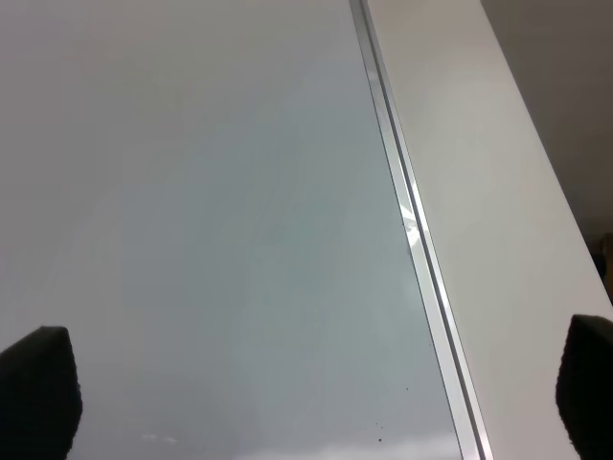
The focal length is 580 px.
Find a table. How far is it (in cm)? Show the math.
Position in the image: (498, 192)
Edge pixels: (427, 242), (567, 203)
Size in the image = sqrt((567 - 427)**2 + (242 - 203)**2) = 145 px
Real size ~ 11.6 cm
Distance = focal length * real size / size in the image = 580 * 11.6 / 145 = 46.4 cm
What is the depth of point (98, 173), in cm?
46.6
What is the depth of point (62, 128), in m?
0.496
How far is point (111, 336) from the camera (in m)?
0.382
